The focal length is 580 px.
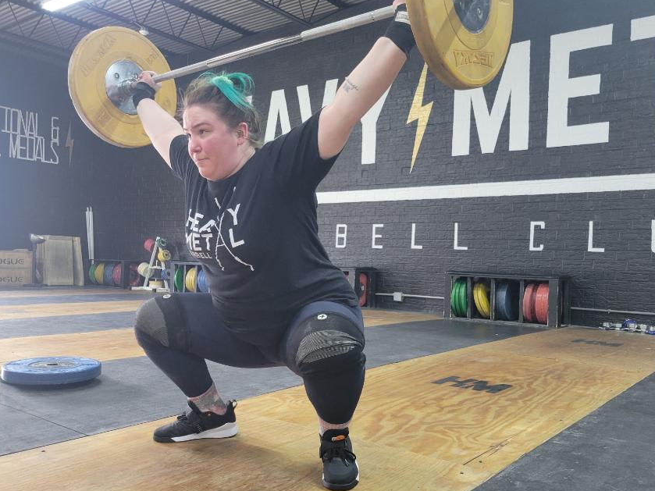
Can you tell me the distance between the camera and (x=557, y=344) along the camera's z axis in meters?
3.72

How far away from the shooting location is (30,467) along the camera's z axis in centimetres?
141

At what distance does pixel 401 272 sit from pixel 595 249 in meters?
1.88

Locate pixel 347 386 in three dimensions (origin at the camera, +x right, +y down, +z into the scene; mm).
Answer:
(46, 320, 1324)

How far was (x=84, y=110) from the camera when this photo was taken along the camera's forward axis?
2.57 m

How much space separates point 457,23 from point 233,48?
657 centimetres

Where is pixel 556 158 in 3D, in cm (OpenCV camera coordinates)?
(196, -74, 494)

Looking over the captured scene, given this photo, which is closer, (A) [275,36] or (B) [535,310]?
(B) [535,310]

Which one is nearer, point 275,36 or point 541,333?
point 541,333

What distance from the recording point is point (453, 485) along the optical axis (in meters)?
1.34

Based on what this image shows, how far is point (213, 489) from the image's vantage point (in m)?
1.29

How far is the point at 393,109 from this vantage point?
5.99 meters

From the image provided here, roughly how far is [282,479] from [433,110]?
15.9 ft

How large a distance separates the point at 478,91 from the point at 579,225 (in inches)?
61.1

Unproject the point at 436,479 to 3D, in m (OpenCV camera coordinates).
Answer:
(0.26, 0.56, 1.38)

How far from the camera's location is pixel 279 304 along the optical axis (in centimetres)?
141

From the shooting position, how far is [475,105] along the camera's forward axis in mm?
5389

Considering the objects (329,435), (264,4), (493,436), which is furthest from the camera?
(264,4)

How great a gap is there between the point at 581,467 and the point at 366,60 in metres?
1.14

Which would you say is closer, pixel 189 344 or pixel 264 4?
pixel 189 344

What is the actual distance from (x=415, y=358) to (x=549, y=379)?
717 mm

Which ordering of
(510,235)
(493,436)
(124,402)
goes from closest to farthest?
(493,436), (124,402), (510,235)

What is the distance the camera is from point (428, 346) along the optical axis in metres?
3.51
